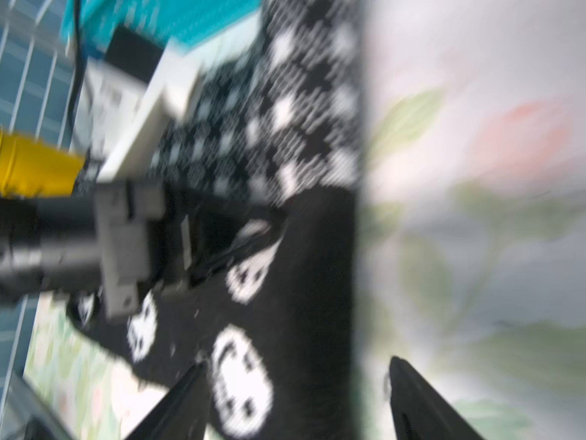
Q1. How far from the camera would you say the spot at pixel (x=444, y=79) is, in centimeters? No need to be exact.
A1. About 15 cm.

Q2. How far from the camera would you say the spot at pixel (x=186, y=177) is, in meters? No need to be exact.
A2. About 0.28 m.

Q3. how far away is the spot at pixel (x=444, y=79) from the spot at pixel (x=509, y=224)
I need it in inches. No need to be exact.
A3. About 3 in.

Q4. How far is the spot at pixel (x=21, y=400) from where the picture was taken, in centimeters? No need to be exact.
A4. About 46 cm.

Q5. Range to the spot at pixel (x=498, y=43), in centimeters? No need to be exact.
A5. About 14 cm.

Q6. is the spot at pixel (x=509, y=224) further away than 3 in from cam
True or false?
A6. True.

